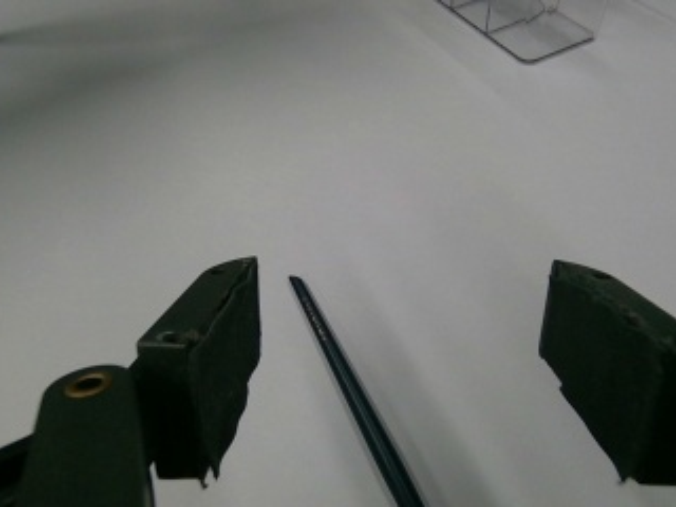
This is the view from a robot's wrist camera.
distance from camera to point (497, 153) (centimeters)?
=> 24.2 centimeters.
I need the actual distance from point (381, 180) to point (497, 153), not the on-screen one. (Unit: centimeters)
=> 6.4 centimeters.
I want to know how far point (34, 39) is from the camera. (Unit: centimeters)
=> 37.6 centimeters.
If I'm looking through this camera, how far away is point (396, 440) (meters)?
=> 0.167 meters.
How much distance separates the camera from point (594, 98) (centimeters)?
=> 25.7 centimeters.
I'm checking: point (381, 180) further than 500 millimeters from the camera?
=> No.
